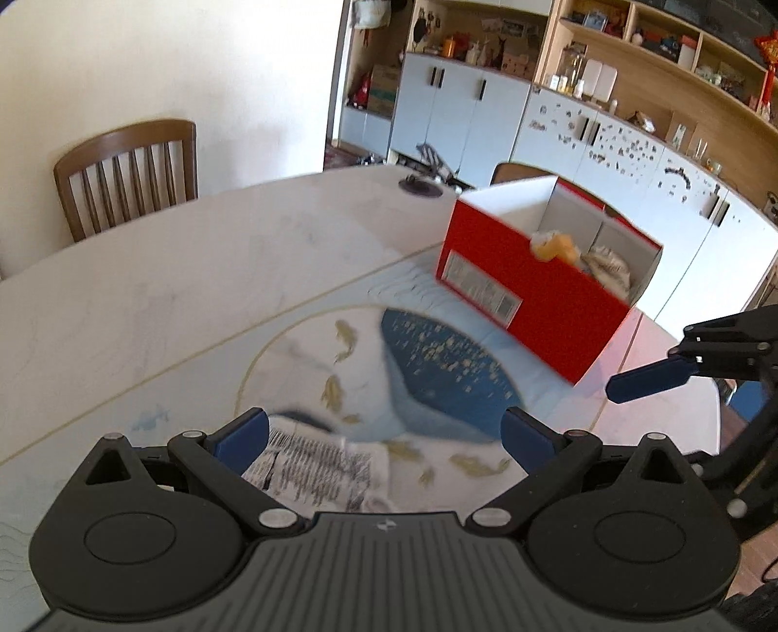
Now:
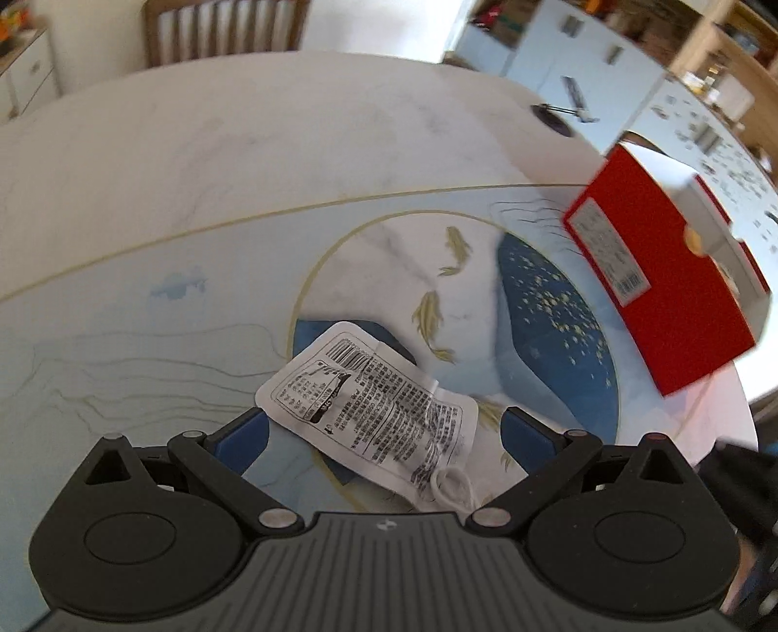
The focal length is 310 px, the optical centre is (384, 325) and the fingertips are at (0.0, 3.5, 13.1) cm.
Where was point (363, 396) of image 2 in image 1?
[292, 462]
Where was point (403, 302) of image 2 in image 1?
[311, 390]
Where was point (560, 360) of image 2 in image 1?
[454, 393]
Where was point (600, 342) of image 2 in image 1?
[492, 365]
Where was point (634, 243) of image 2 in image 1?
[497, 273]
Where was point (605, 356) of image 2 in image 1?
[500, 374]
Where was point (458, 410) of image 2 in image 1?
[371, 454]
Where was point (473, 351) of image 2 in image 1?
[376, 409]
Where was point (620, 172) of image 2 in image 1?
[465, 220]
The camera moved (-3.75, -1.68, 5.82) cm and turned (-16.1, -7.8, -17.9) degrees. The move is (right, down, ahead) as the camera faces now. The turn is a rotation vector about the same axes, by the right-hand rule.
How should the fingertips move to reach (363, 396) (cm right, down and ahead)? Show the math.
Match in image 1: (292, 462)
Lens distortion: too large to triangulate
Estimated depth ≈ 14.4 cm
Right of the camera = (x − centre x) × depth ÷ focal length = (363 − 384) × 14.4 ÷ 310 = -1.0 cm
Down from the camera = (y − centre y) × depth ÷ focal length = (396 − 325) × 14.4 ÷ 310 = 3.3 cm
Offset = (right, down, depth) − fingertips = (-1.0, 3.3, 14.4) − (0.0, 3.5, 13.1) = (-1.0, -0.2, 1.3) cm
Between the fingers? maybe
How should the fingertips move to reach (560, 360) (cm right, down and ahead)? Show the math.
Match in image 1: (454, 393)
Lens distortion: too large to triangulate
Estimated depth ≈ 18.5 cm
Right of the camera ≈ 11.9 cm
Down from the camera ≈ 2.4 cm
Offset = (right, down, depth) − fingertips = (11.9, 2.4, 18.5) − (0.0, 3.5, 13.1) = (11.9, -1.1, 5.4) cm
Between the fingers? no
